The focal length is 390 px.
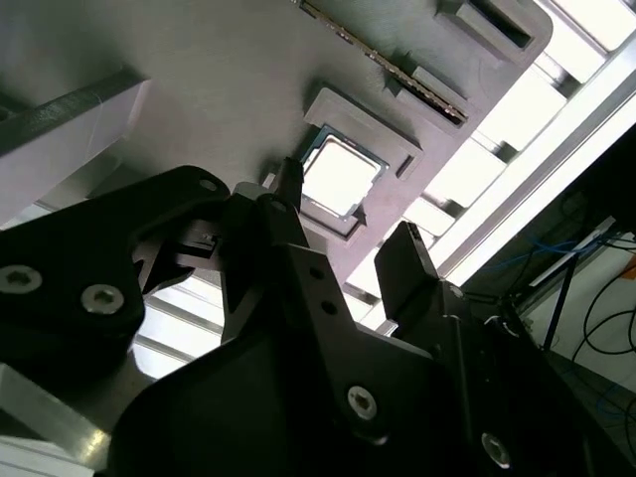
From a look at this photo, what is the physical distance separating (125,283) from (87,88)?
0.11 m

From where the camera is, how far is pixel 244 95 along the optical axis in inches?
7.19

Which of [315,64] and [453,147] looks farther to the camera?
[453,147]

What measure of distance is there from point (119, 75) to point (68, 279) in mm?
140

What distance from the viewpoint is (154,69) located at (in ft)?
0.58

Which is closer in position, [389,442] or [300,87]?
[389,442]

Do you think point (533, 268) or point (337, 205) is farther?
point (533, 268)

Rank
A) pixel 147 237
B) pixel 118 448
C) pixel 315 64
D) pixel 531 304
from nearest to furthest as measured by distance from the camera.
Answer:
pixel 118 448 → pixel 147 237 → pixel 315 64 → pixel 531 304

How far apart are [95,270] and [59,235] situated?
0.037ft

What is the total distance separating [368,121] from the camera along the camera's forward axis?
178mm

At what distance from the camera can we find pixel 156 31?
0.17 m

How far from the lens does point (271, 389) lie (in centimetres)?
6.8

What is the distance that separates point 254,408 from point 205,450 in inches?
0.43

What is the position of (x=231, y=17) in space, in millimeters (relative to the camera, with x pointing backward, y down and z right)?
(-165, -93, -36)

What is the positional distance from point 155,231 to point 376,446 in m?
0.07

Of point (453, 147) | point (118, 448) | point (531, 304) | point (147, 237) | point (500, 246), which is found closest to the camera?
point (118, 448)

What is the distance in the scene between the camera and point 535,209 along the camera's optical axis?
0.22 metres

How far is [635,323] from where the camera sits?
1249mm

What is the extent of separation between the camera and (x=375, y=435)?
6.1 cm

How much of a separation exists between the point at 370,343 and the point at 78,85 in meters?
0.18

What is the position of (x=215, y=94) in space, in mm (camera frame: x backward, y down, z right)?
(-182, -66, -48)

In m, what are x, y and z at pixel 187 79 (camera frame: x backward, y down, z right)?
(-0.179, -0.072, -0.059)

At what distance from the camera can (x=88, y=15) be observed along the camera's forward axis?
165 mm
